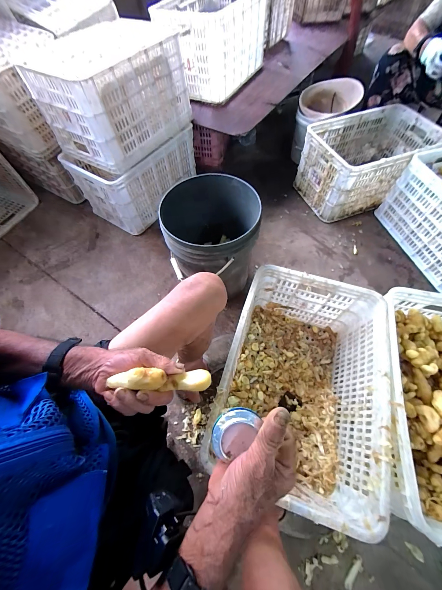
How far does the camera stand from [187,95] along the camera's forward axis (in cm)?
102.7

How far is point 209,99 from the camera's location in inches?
45.80

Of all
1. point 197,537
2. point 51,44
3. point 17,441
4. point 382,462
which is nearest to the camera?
point 17,441

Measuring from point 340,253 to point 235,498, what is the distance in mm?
1063

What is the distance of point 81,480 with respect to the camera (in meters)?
0.237

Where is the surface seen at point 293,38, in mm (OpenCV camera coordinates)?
(493, -1738, 1535)

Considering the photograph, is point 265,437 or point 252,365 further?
point 252,365

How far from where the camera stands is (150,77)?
2.766 feet

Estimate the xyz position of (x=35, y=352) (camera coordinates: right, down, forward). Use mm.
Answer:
(-275, 86, 336)

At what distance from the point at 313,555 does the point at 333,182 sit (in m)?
1.268

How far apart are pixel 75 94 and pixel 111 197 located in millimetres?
338

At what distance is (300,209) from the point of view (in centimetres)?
118.2

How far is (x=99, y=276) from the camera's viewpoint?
3.390 feet

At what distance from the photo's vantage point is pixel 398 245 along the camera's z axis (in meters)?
1.067

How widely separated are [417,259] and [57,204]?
1.836m

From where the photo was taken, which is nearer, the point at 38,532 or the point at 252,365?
the point at 38,532

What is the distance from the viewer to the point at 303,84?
5.272 feet

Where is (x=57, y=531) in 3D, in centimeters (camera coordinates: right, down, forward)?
(-15.9, 22.9, 21.9)

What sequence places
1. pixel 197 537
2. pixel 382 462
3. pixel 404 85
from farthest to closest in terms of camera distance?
pixel 404 85, pixel 382 462, pixel 197 537

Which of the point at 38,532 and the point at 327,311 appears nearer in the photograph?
the point at 38,532

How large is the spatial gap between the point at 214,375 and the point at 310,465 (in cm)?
36.5

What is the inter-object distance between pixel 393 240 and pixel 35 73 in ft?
5.132

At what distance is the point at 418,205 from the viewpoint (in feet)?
3.121
